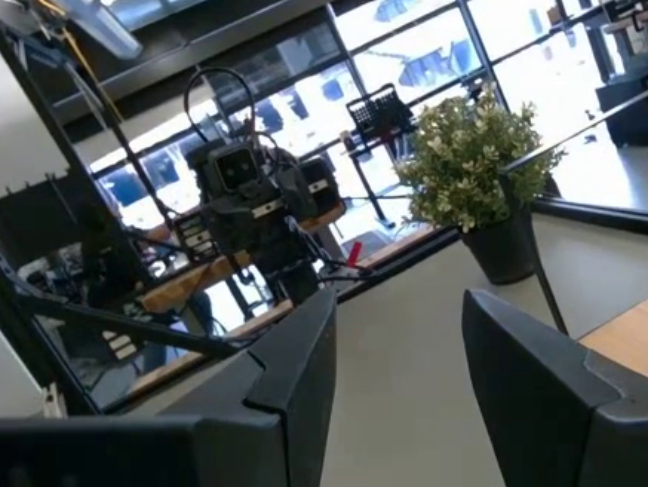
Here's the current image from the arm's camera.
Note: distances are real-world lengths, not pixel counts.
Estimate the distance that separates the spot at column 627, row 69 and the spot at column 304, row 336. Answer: Roughly 434.2 cm.
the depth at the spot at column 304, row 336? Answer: Roughly 8.2 cm.
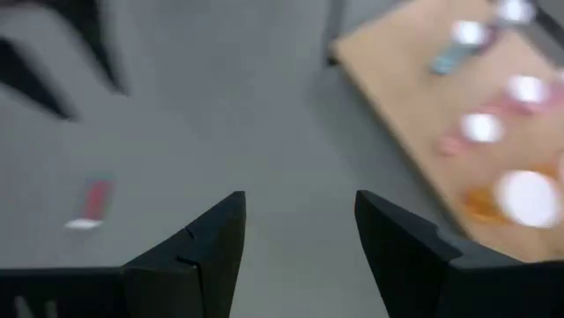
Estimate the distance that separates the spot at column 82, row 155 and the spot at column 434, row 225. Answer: Roughly 42.4 cm.
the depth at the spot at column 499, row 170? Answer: Roughly 29.6 cm.
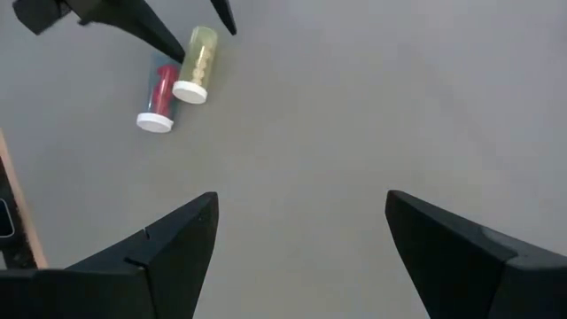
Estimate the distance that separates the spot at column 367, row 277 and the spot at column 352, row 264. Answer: Roughly 1.2 cm.
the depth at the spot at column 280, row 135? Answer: Roughly 22.1 cm.
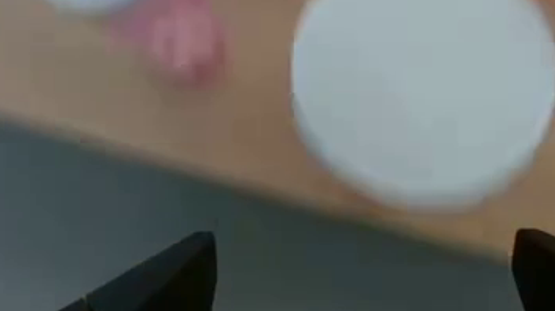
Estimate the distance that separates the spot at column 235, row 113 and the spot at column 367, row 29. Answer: Roughly 7.6 cm.
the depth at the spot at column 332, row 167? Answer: Roughly 8.4 cm.
